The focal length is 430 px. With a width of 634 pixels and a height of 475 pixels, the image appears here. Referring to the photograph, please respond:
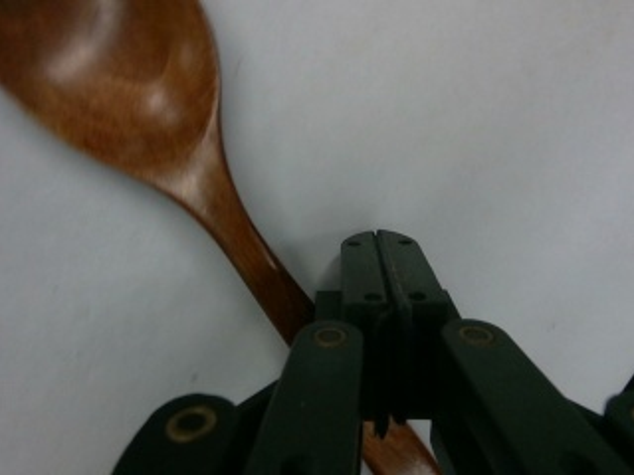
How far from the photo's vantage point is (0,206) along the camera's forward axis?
3.67 inches

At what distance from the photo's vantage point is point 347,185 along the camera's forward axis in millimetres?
107

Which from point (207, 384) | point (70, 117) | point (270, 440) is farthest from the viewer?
point (207, 384)

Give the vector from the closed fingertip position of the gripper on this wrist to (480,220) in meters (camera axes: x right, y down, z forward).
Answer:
(0.028, -0.012, 0.001)

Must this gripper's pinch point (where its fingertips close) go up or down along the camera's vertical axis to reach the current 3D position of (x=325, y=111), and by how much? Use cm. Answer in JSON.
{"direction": "up", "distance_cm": 3.8}

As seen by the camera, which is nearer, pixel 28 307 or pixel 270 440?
pixel 270 440

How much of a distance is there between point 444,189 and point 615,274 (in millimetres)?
62

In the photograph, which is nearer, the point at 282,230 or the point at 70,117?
the point at 70,117

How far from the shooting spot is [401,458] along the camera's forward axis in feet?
0.314

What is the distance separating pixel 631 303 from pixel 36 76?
0.527ft

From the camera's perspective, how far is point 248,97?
0.332ft

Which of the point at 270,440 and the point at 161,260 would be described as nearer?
the point at 270,440

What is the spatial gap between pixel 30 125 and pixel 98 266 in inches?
1.26

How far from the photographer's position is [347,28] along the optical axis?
10.5cm

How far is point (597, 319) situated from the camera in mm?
123

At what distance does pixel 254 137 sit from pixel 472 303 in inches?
2.83

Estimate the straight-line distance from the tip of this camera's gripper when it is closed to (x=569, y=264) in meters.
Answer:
0.058

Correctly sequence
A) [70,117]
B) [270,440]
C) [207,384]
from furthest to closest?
[207,384] > [70,117] > [270,440]

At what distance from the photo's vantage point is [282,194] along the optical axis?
104 mm

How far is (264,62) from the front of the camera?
10.1cm

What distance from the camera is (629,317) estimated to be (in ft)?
0.412

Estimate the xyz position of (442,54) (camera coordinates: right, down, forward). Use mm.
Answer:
(33, -48, 110)

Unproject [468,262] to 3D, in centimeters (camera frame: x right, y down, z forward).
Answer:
(4.1, 0.7, 11.4)

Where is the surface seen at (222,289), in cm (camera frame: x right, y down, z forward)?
(-2.2, 1.2, 10.3)

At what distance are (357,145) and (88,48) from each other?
0.059 metres

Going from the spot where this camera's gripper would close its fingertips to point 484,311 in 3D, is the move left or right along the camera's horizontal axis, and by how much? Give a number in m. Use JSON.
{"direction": "right", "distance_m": 0.030}

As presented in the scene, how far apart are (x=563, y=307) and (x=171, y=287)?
10.7 cm
